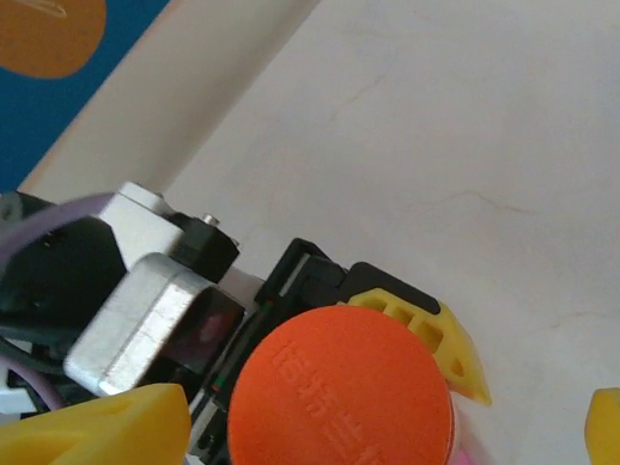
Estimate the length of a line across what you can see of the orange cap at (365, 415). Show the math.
True size ~ 5.0 cm
Edge pixels: (229, 415), (453, 415)
Size in pixels = 453 - 229 = 224 px
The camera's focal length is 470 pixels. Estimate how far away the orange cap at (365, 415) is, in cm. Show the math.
Depth = focal length * true size / size in pixels = 470 * 5.0 / 224 = 10.5 cm
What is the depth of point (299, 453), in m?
0.098
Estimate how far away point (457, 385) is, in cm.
16.8
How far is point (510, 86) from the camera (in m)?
0.501
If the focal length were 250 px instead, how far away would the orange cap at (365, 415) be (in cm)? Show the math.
Depth = focal length * true size / size in pixels = 250 * 5.0 / 224 = 5.6 cm
